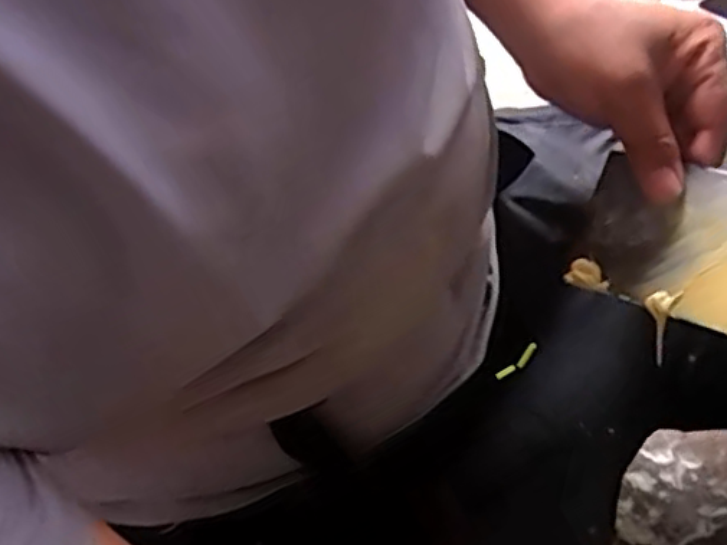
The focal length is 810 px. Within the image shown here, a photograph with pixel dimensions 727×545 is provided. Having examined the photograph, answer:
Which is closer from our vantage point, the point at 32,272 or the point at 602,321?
the point at 32,272

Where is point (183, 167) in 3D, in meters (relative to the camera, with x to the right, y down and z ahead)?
(-0.053, -0.031, 0.249)

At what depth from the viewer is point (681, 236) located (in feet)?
1.248

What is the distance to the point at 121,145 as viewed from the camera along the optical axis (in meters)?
0.228

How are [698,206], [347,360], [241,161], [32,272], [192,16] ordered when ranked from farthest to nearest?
[347,360], [698,206], [241,161], [192,16], [32,272]

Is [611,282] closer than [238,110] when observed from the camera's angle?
No

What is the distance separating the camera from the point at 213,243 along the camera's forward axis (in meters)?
0.264

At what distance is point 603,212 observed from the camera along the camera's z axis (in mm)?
418

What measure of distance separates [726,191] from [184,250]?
25.7cm

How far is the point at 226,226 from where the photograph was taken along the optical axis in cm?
26.9

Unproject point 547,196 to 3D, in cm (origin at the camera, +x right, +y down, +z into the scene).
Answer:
(12.8, -5.2, 54.8)

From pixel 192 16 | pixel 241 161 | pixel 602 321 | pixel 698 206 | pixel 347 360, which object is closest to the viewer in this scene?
pixel 192 16

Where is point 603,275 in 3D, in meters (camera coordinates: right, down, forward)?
(0.124, 0.001, 0.405)

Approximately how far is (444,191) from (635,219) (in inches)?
4.20

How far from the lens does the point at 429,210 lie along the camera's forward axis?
369 millimetres

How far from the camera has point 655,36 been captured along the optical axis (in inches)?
14.74

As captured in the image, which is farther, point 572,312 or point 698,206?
point 572,312

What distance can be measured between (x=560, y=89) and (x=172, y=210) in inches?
9.45

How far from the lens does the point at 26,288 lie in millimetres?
214

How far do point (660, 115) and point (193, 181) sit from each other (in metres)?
0.238

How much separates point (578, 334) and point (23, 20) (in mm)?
421

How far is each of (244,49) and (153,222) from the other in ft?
0.212

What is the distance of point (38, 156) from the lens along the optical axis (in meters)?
0.204
